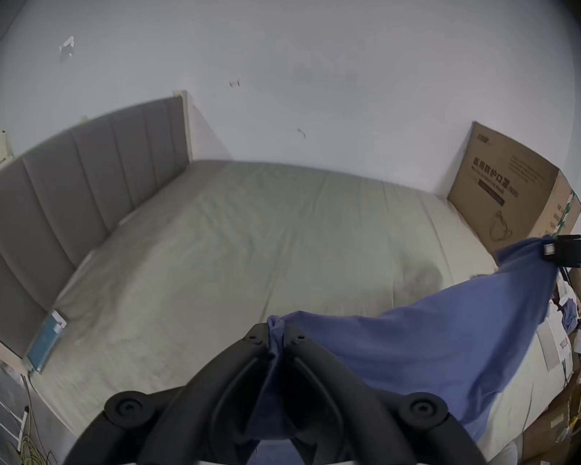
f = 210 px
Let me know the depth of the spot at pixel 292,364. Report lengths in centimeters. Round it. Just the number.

8

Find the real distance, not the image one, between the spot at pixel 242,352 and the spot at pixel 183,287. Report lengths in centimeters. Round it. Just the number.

38

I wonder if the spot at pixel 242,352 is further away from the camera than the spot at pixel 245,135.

No

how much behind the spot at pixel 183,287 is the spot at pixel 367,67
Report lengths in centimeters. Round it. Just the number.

29

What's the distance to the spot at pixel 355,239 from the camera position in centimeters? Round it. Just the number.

58

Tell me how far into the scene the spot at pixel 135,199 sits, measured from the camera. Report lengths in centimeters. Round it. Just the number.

59

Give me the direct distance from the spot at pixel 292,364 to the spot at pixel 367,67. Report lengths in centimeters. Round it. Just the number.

105

